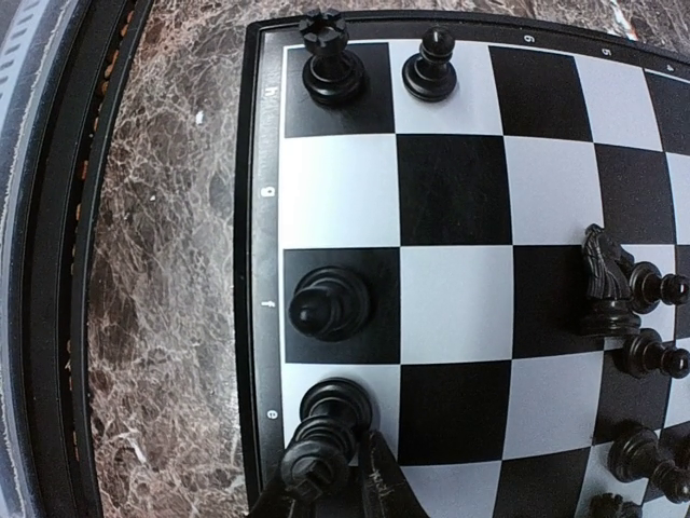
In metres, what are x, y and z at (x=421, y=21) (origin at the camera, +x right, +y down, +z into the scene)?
(0.027, -0.076, 0.099)

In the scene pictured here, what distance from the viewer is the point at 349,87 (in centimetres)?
9.5

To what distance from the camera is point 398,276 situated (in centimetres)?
9.6

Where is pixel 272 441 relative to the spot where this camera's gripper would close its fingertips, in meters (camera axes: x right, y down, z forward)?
(-0.019, 0.001, 0.005)

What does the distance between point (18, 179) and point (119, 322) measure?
0.309 ft

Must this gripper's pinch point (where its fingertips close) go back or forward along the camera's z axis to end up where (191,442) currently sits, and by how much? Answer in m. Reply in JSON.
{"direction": "forward", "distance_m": 0.025}

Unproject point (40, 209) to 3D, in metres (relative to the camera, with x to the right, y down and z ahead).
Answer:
(-0.134, -0.023, 0.131)

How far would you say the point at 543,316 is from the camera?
0.299ft

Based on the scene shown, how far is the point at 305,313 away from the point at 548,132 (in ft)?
0.29

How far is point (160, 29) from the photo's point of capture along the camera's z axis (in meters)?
0.13

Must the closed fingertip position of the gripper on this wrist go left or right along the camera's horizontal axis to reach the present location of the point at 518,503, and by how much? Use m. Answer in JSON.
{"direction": "right", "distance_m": 0.057}

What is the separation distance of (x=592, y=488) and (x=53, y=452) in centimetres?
22.7

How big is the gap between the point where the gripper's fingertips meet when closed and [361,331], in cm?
3.4

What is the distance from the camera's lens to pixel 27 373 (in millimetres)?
129

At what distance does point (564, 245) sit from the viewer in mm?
91

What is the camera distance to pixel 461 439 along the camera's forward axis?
9.2cm

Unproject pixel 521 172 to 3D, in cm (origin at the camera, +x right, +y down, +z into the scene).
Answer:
(5.2, -2.5, 9.3)

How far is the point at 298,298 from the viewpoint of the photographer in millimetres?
67

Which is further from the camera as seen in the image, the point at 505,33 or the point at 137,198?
the point at 137,198

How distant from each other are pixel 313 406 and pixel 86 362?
0.10m

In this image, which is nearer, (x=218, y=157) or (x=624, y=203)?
(x=624, y=203)

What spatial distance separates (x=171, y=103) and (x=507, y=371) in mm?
147

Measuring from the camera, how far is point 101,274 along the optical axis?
125mm

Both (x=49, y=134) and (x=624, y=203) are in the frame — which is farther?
(x=49, y=134)

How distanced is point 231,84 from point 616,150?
0.13m
